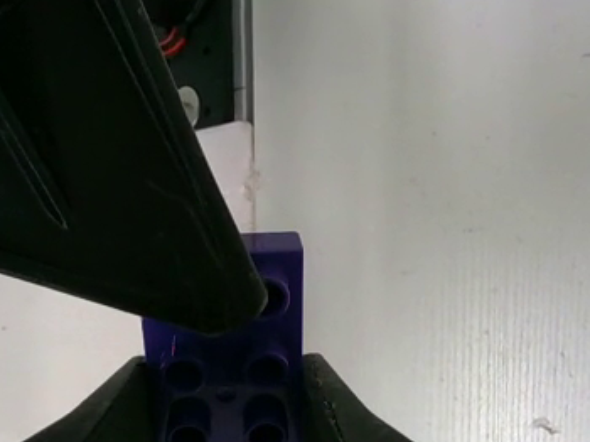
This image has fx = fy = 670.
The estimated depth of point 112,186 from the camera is 10.1 cm.
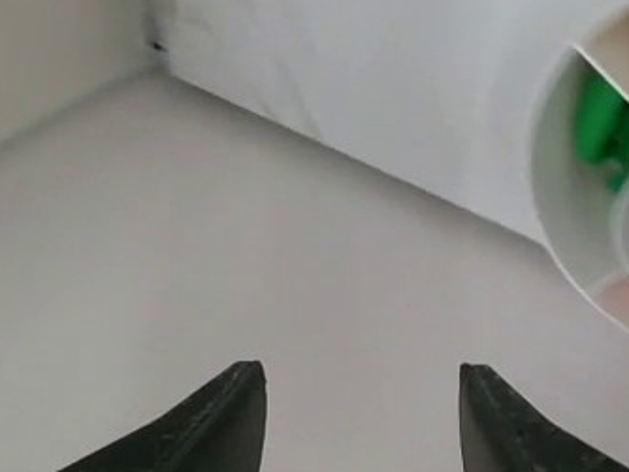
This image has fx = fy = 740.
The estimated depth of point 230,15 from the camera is 45.8 cm.
